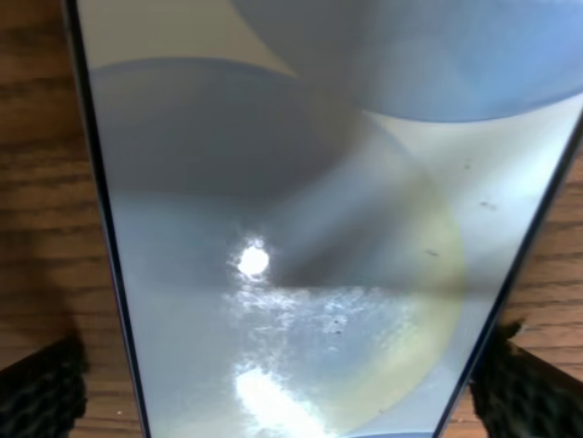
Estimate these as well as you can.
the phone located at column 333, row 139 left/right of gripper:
right
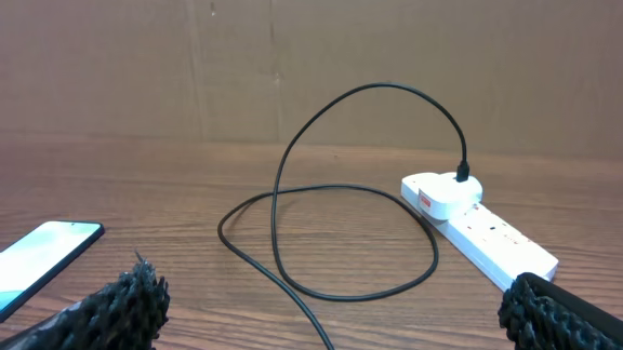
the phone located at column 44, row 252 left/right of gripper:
left
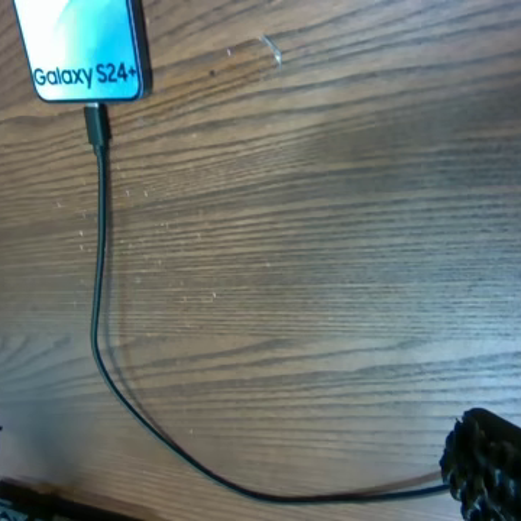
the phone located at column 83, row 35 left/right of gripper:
left
